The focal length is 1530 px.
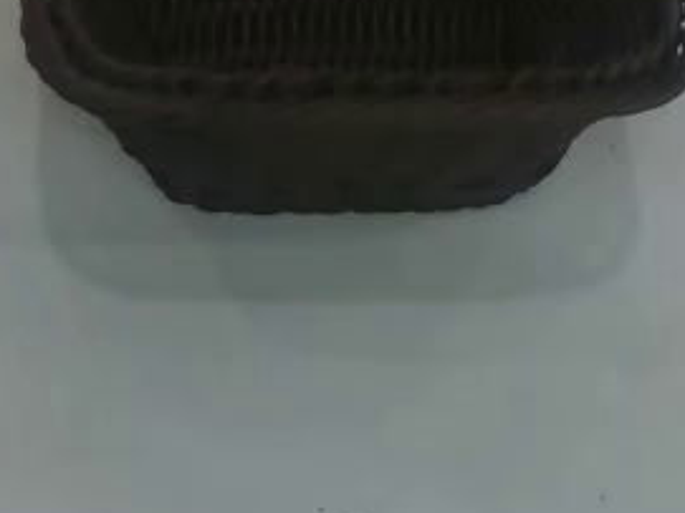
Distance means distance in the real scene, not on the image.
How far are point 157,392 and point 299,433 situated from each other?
45 millimetres

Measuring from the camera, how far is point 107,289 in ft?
1.595

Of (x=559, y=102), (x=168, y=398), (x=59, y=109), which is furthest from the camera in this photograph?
(x=59, y=109)

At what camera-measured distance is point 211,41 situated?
535 mm

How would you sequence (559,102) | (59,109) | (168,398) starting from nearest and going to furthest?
(559,102) < (168,398) < (59,109)

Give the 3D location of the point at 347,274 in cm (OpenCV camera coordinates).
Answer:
(0.2, 0.6, 50.1)

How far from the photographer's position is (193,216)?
1.658 ft

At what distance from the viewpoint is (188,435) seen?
0.462 meters

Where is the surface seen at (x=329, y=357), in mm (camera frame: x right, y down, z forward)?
(-4, 32, 483)

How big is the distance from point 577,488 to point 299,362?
0.307ft

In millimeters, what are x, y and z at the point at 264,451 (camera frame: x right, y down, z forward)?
(-24, 59, 463)

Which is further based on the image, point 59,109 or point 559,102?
point 59,109

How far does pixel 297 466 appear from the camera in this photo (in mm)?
461

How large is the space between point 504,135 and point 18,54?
0.185 meters

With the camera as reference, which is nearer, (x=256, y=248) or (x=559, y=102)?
(x=559, y=102)

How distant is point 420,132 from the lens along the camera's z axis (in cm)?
43.1

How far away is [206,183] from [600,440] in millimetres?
146

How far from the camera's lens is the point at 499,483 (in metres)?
0.467

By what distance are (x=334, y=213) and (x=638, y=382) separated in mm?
113

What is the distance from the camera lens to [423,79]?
16.35 inches

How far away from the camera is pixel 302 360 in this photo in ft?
1.579

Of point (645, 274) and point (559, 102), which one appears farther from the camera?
point (645, 274)

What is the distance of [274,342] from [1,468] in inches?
3.69
